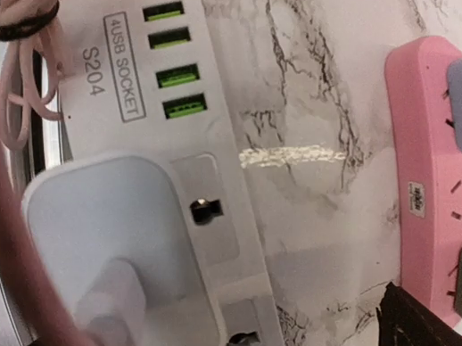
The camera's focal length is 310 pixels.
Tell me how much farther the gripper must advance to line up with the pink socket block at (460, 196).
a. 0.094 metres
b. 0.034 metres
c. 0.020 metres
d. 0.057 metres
b
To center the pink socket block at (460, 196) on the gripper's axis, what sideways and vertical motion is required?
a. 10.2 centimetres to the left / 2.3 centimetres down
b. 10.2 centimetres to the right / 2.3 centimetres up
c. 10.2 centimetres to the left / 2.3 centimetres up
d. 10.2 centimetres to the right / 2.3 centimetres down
b
